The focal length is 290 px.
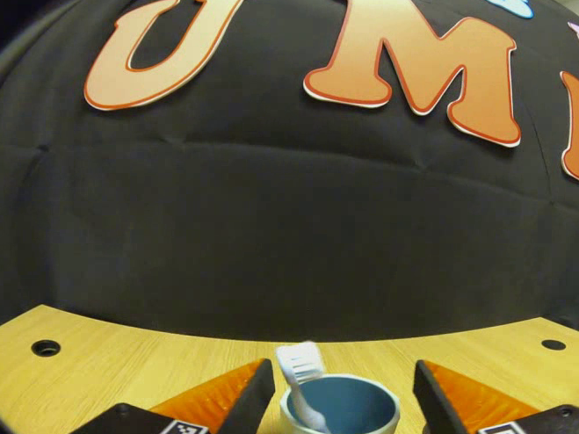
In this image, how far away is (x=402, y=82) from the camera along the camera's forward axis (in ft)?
1.133

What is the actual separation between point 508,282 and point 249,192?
19.92 inches

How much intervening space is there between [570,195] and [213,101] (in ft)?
2.371

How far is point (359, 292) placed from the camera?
1.288 ft

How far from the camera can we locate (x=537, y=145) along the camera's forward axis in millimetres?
366

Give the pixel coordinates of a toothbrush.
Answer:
[301, 363]

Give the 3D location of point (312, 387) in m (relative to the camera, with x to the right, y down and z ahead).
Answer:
(0.011, 0.143, 0.173)

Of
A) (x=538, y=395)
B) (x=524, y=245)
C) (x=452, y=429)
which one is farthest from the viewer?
(x=524, y=245)

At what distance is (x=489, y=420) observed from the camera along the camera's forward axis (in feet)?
0.177

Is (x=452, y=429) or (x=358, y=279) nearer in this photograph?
(x=452, y=429)

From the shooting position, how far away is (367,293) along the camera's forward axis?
0.393 meters

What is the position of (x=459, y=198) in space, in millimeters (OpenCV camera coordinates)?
(262, -38, 382)

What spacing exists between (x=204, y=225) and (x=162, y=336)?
220mm

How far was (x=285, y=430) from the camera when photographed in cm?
13.1

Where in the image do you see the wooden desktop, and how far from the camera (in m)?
(131, 369), 0.277 m

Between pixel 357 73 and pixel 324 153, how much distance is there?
0.480 feet

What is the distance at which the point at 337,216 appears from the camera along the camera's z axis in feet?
1.239

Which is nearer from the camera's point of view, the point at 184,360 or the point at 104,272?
the point at 184,360

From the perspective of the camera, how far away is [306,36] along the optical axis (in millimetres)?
340
